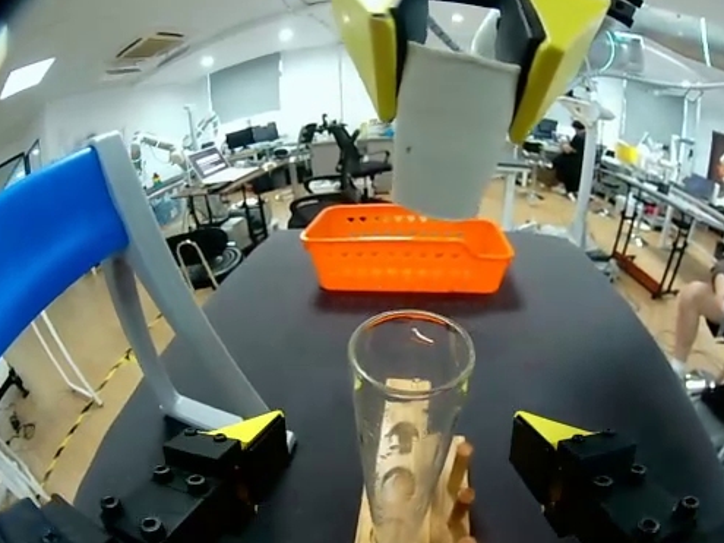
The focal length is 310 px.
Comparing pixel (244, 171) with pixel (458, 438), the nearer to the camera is pixel (458, 438).
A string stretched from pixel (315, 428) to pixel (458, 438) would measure 0.4 feet.
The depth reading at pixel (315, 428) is 0.8 feet.
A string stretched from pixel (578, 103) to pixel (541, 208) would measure 6.0 feet.
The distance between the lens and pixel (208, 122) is 9.2 feet.
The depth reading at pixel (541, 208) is 10.5 feet.
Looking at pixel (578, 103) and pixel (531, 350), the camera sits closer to pixel (531, 350).
